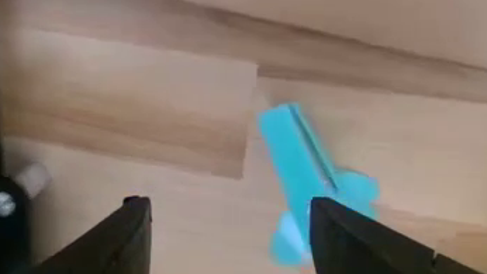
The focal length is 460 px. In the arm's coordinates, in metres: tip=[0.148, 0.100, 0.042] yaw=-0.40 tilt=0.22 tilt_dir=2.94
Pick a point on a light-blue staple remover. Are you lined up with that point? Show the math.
Light-blue staple remover: at (311, 179)
Where the gripper would land: (257, 131)
Error right in the picture ≈ 0.019 m
Error up in the picture ≈ -0.004 m
Picture right, in the arm's axes = (cos(yaw), sin(yaw)) = (cos(-0.40), sin(-0.40)) = (0.921, -0.389)
Picture up, in the arm's axes = (-sin(yaw), cos(yaw)) = (0.389, 0.921)
Move = error right · picture right + error up · picture up = 0.019 · (0.921, -0.389) + (-0.004) · (0.389, 0.921) = (0.016, -0.011) m
Target = tip + move = (0.148, 0.100) + (0.016, -0.011) = (0.164, 0.089) m
Distance to move = √(0.016² + (-0.011)²) = 0.019 m
Lined up (within 0.02 m)? 0.019 < 0.02, so yes
